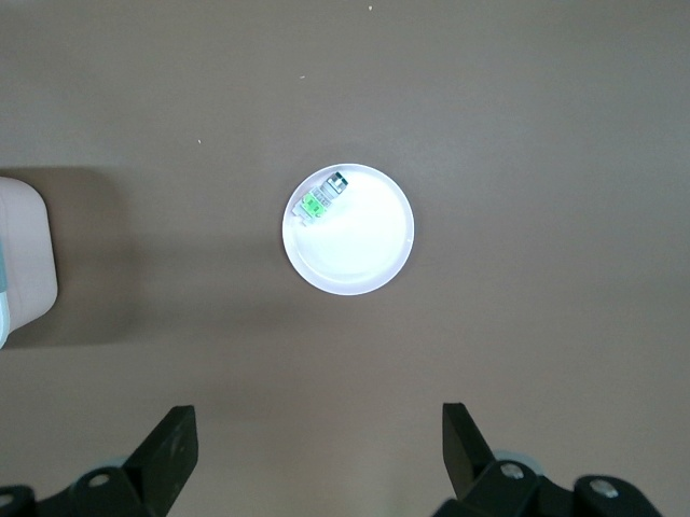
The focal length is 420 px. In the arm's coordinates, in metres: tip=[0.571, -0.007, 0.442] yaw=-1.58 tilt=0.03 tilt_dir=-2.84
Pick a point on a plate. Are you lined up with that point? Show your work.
Plate: pixel (348, 253)
Where the gripper would land: (334, 258)
Offset right in the picture ≈ 0.020 m
Offset up in the picture ≈ 0.006 m
Picture right, in the arm's axes = (cos(yaw), sin(yaw)) = (cos(-1.58), sin(-1.58)) = (-0.009, -1.000)
Picture up, in the arm's axes = (-sin(yaw), cos(yaw)) = (1.000, -0.009)
Move = offset right × picture right + offset up × picture up = 0.020 × (-0.009, -1.000) + 0.006 × (1.000, -0.009) = (0.006, -0.020) m
Goal = tip + move = (0.571, -0.007) + (0.006, -0.020) = (0.577, -0.027) m
Length of the move = √(0.006² + (-0.020)²) = 0.021 m
Lined up (within 0.02 m)? 0.021 ≥ 0.02, so no
